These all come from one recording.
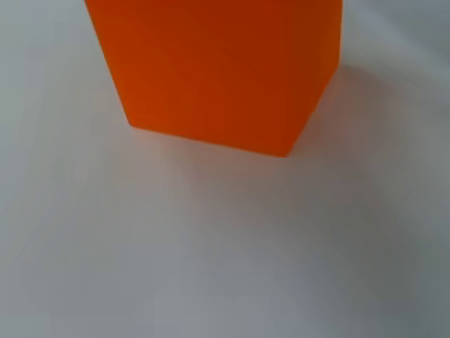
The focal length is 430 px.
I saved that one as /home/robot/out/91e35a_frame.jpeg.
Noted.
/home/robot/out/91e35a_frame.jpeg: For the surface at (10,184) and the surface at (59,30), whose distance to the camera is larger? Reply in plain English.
Looks like the surface at (59,30).
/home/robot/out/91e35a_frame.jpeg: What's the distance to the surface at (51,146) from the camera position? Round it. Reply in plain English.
Somewhere near 35 cm.
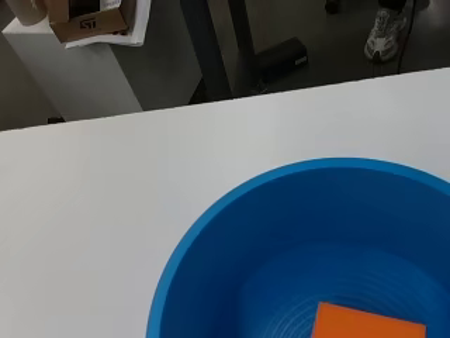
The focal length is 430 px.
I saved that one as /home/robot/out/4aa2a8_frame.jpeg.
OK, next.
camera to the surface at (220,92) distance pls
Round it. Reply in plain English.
Estimated at 110 cm.
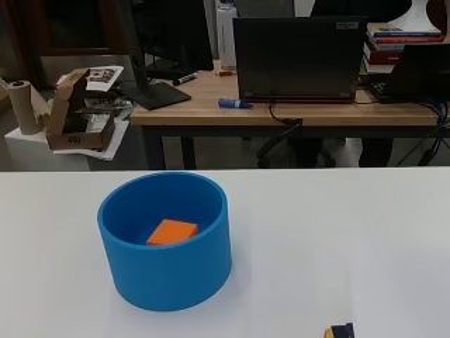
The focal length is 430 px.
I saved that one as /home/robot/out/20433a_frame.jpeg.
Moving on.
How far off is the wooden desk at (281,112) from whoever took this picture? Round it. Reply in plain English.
131 cm, roughly.
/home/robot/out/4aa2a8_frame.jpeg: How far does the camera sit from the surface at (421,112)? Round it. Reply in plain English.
Roughly 36 cm.
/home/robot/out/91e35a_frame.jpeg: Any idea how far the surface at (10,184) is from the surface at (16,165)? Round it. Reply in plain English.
Roughly 2 cm.
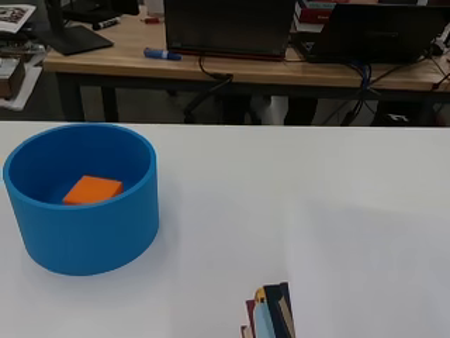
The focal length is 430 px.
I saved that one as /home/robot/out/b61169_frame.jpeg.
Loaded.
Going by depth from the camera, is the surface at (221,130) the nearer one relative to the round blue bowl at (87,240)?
No.
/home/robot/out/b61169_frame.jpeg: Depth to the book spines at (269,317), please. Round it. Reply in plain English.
I'd say 37 cm.
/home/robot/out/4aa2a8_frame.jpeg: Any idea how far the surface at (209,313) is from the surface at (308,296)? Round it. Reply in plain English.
About 8 cm.
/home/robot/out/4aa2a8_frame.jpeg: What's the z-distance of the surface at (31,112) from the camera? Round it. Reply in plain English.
199 cm.
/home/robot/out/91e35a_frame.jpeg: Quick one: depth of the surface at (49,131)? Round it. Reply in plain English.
Maybe 37 cm.
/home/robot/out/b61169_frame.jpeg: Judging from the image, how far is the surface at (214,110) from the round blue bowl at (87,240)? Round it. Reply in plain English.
Just about 214 cm.
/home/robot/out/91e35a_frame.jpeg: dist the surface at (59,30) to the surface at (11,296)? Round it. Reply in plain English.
They're about 37 cm apart.
